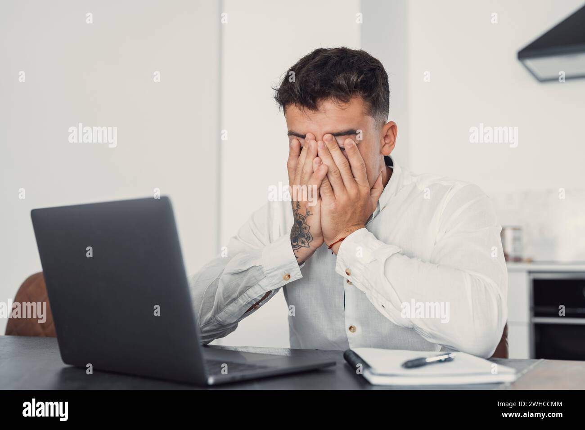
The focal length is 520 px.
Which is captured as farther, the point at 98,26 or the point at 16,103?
the point at 98,26

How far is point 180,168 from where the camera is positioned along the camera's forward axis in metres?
2.43

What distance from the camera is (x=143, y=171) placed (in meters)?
2.24

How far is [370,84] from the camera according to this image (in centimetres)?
115

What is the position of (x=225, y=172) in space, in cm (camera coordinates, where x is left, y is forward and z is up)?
(30, 229, 19)

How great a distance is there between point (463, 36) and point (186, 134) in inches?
75.2

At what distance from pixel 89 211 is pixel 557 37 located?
97.5 inches

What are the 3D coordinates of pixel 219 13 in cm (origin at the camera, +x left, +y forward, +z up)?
(36, 255, 100)

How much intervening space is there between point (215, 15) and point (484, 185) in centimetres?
184

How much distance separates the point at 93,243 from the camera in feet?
2.13

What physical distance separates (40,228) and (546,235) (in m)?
2.97

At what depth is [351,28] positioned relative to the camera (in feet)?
7.16

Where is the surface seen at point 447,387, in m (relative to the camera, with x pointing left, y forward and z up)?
(-0.17, 0.58, -0.19)

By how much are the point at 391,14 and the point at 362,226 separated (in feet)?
7.66

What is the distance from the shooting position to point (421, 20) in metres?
3.34

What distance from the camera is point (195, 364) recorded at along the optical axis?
1.88 feet

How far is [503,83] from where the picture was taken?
3.15 meters

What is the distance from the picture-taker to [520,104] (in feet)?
10.2

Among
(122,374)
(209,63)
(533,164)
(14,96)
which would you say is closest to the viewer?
(122,374)

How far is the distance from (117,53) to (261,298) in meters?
1.52

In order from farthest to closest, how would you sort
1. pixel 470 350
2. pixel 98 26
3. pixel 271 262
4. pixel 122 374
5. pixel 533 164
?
pixel 533 164 → pixel 98 26 → pixel 271 262 → pixel 470 350 → pixel 122 374

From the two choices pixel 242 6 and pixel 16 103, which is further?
pixel 242 6

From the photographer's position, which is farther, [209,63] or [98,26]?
[209,63]
